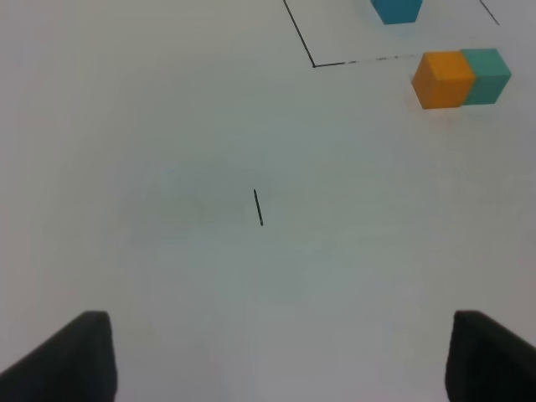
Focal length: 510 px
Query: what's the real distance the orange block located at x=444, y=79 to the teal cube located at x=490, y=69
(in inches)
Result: Roughly 1.9 in.
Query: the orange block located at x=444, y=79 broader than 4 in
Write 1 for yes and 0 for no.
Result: 0
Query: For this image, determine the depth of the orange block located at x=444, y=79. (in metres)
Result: Roughly 0.494 m.
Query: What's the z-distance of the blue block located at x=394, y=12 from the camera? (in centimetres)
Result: Roughly 58.0 cm.
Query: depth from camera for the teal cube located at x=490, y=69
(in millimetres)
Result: Roughly 501 mm.
